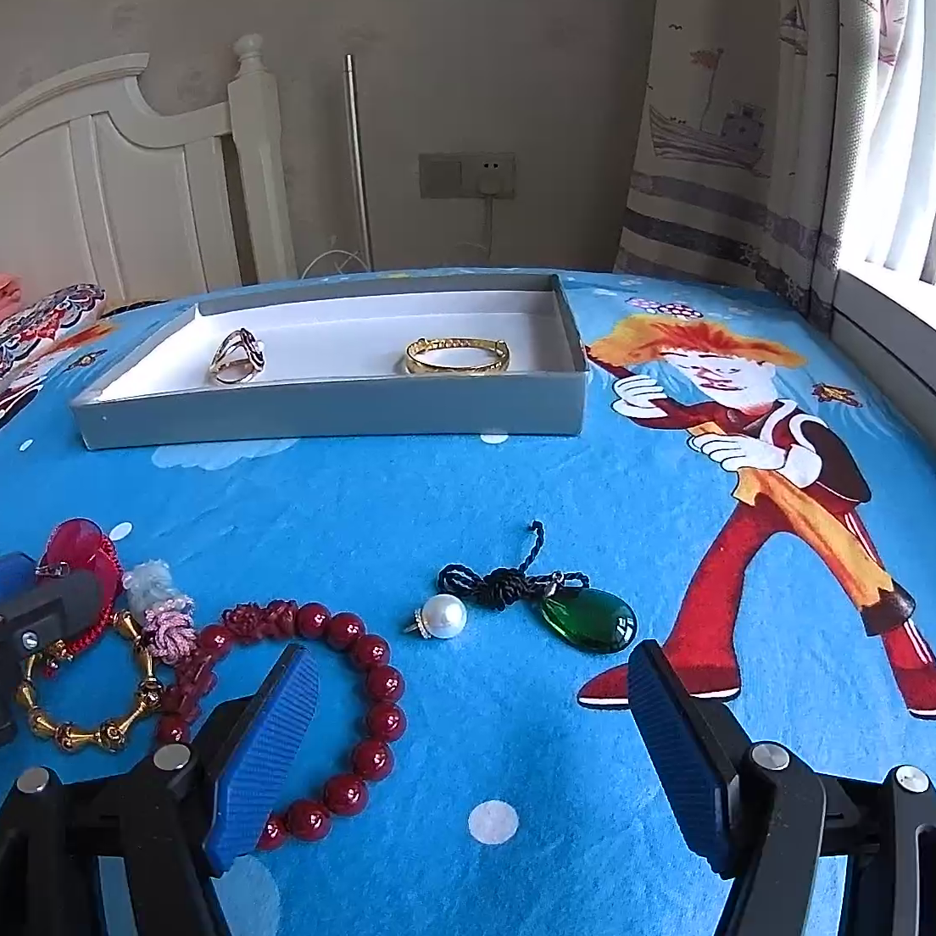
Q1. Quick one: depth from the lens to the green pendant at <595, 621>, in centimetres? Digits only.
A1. 15.7

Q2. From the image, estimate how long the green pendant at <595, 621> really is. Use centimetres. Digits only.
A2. 3.2

